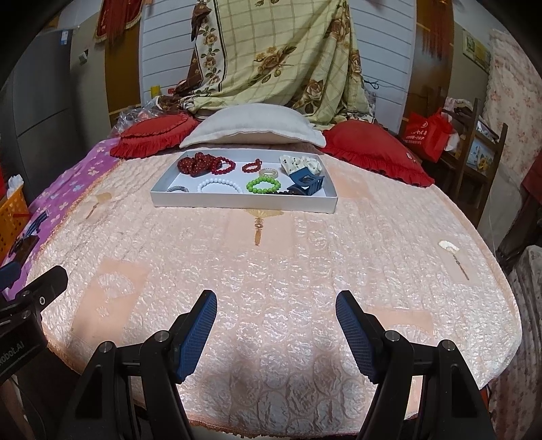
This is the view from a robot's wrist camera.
**What's the camera depth reading for the peach quilted bedcover @ column 288, row 270?**
26.3 cm.

**How far is the surface at column 184, row 395 from me, looking through this camera?**
14.2 cm.

**What's the camera depth reading for the surface at column 332, row 316?**
21.6 cm.

**Are the camera and the surface at column 265, row 245 separated by more than 40 cm? True or false?**
False.

**Camera distance of the shallow white jewelry tray @ column 236, row 205?**
35.0 cm.

**how far away is the surface at column 116, row 196 from the camera in this shot**
37.2 cm.

